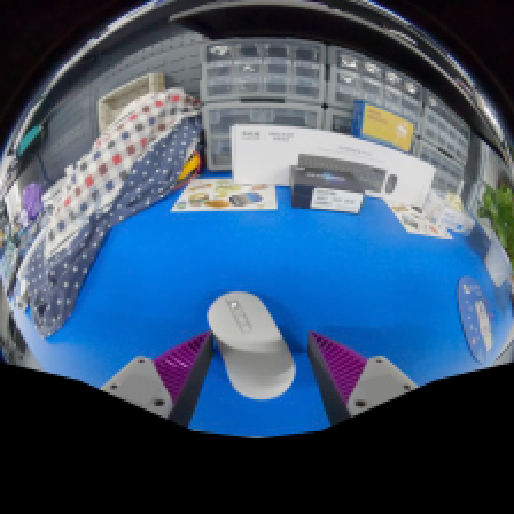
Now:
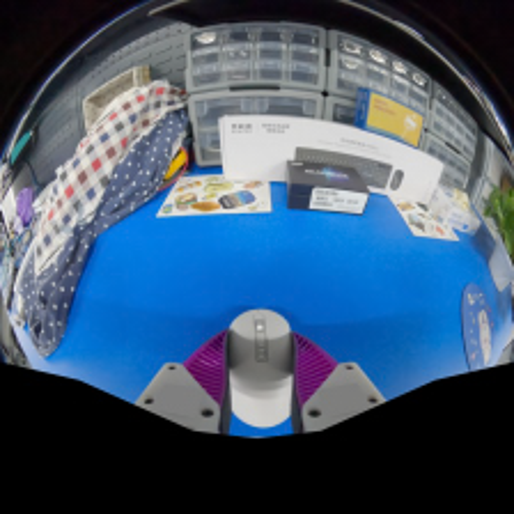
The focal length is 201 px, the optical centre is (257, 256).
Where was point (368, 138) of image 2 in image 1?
[363, 145]
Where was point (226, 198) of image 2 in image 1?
[235, 197]
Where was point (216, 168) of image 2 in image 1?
[226, 173]
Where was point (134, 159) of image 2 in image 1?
[152, 158]
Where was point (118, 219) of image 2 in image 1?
[133, 212]
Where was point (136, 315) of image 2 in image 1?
[150, 292]
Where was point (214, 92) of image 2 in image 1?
[226, 103]
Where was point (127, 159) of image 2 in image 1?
[145, 157]
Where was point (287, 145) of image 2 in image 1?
[291, 152]
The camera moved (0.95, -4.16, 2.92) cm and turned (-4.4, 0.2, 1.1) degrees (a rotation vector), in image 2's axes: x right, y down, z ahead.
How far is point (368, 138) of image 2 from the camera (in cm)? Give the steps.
In image 1: (363, 145)
Lens distortion: too large to triangulate
Estimated depth ≈ 29.1 cm
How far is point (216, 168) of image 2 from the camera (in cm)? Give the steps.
In image 1: (226, 173)
Lens distortion: too large to triangulate
Estimated depth ≈ 43.9 cm
